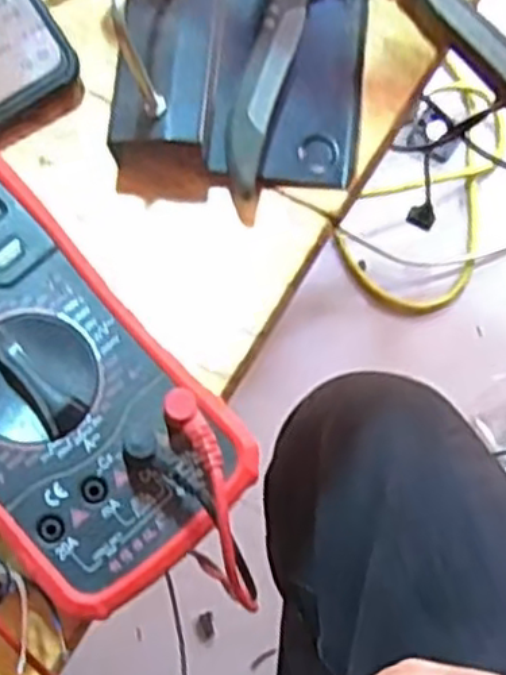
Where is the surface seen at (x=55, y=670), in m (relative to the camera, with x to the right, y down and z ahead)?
(-0.071, 0.120, 0.295)

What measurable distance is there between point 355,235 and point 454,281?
118 millimetres

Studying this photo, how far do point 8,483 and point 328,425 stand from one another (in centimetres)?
26.5

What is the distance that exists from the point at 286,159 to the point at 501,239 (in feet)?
2.127

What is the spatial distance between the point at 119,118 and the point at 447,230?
0.683m

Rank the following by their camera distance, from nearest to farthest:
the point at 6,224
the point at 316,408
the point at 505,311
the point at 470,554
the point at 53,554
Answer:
the point at 53,554 < the point at 6,224 < the point at 470,554 < the point at 316,408 < the point at 505,311

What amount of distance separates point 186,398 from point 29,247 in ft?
0.264

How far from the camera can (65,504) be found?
27.9 cm

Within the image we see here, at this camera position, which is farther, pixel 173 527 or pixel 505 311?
pixel 505 311

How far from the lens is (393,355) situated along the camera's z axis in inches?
36.21

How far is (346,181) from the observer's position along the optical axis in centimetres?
36.4

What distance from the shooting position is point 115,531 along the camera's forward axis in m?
0.279

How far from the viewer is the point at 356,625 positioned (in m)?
0.460

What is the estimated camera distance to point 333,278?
36.93 inches

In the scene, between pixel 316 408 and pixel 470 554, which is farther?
pixel 316 408

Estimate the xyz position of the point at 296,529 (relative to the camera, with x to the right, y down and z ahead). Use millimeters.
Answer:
(25, 115, 506)

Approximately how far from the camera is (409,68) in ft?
1.269

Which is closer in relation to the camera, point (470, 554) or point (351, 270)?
point (470, 554)

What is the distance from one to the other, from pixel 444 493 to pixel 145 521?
0.789 feet

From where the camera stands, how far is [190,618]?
81.4cm

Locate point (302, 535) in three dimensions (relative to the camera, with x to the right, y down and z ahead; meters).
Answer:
(0.029, 0.117, 0.500)

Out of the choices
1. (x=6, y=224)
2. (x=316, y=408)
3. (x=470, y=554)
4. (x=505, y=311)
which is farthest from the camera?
(x=505, y=311)

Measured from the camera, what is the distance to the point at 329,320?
0.920 m
